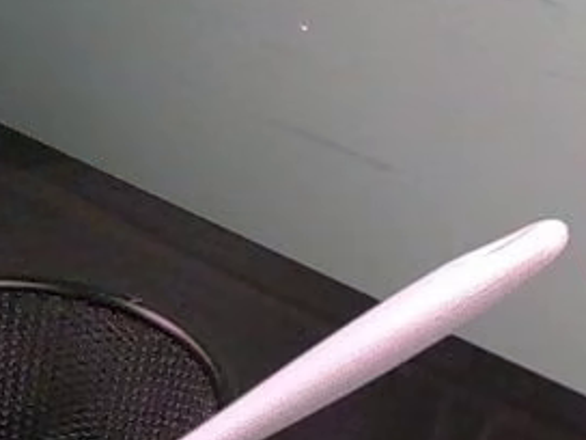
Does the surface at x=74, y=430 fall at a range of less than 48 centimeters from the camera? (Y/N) Y
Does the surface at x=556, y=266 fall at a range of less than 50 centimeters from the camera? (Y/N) N
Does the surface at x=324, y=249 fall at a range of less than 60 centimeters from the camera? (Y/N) N
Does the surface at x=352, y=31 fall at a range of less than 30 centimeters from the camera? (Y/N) N
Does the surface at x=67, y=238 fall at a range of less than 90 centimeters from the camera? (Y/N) Y
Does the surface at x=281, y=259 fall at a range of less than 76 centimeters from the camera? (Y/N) Y
